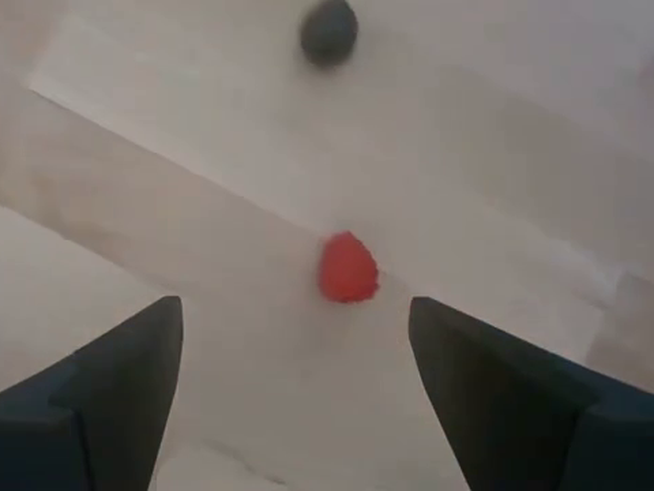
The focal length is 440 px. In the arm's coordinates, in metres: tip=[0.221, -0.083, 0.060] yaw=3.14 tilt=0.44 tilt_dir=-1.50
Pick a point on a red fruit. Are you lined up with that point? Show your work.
Red fruit: at (348, 268)
Where the gripper would land: (295, 305)
Offset right in the image ≈ 0.020 m
Offset up in the image ≈ 0.016 m
Image right, in the arm's axes = (cos(yaw), sin(yaw)) = (cos(3.14), sin(3.14)) = (-1.000, 0.002)
Image up, in the arm's axes = (-sin(yaw), cos(yaw)) = (-0.002, -1.000)
Move = offset right × image right + offset up × image up = 0.020 × (-1.000, 0.002) + 0.016 × (-0.002, -1.000) = (-0.020, -0.016) m
New position = tip + move = (0.221, -0.083) + (-0.020, -0.016) = (0.201, -0.099) m
Length of the move = √((-0.020)² + (-0.016)²) = 0.026 m
Lined up (within 0.02 m)? 0.026 ≥ 0.02, so no
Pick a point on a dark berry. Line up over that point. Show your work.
Dark berry: at (327, 32)
Where the gripper would land: (295, 305)
Offset right in the image ≈ 0.013 m
Offset up in the image ≈ 0.113 m
Image right, in the arm's axes = (cos(yaw), sin(yaw)) = (cos(3.14), sin(3.14)) = (-1.000, 0.002)
Image up, in the arm's axes = (-sin(yaw), cos(yaw)) = (-0.002, -1.000)
Move = offset right × image right + offset up × image up = 0.013 × (-1.000, 0.002) + 0.113 × (-0.002, -1.000) = (-0.013, -0.113) m
New position = tip + move = (0.221, -0.083) + (-0.013, -0.113) = (0.208, -0.196) m
Length of the move = √((-0.013)² + (-0.113)²) = 0.114 m
Lined up already (within 0.02 m)? 0.114 ≥ 0.02, so no
